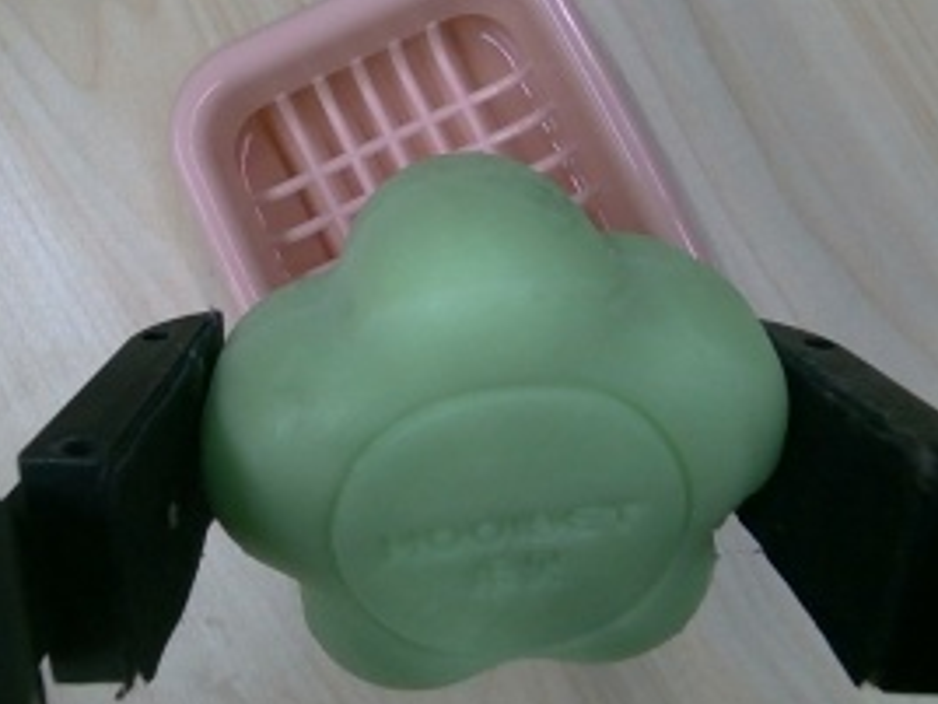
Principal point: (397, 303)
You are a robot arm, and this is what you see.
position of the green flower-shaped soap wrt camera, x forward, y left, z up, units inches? (2.7, -0.3, -0.5)
